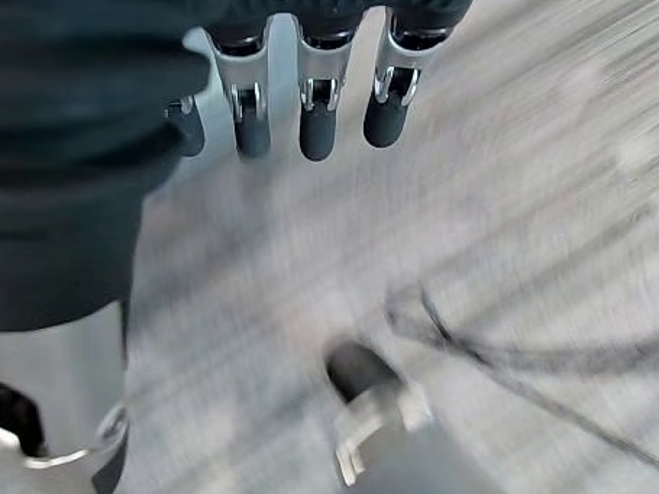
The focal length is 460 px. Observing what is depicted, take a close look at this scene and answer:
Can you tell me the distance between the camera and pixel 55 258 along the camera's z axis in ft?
0.219

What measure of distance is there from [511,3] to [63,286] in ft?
2.363

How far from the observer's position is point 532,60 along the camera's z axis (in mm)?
639

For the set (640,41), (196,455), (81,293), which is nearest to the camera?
(81,293)

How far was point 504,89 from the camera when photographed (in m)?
0.628

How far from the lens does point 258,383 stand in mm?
500

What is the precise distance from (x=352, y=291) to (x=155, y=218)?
0.823 feet

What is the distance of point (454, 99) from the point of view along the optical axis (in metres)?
0.617

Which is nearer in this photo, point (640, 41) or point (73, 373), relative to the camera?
point (73, 373)

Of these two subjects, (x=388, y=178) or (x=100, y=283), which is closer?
(x=100, y=283)

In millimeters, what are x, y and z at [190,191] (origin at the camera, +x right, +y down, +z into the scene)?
(-169, -67, 542)

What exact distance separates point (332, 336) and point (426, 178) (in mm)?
229

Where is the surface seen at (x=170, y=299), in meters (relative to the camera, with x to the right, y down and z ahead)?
(-0.185, 0.060, 0.510)

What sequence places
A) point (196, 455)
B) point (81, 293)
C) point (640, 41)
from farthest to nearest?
point (640, 41)
point (196, 455)
point (81, 293)

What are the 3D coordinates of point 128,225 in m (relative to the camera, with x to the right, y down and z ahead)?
(-0.032, -0.003, 0.069)

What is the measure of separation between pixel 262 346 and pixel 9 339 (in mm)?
440

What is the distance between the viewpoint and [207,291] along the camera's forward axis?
20.38 inches

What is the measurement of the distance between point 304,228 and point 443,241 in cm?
17.0

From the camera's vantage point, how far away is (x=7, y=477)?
1.478 ft

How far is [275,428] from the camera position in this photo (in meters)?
0.492

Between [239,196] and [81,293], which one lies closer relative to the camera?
[81,293]

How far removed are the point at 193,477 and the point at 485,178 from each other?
495mm

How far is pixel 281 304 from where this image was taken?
1.723 ft
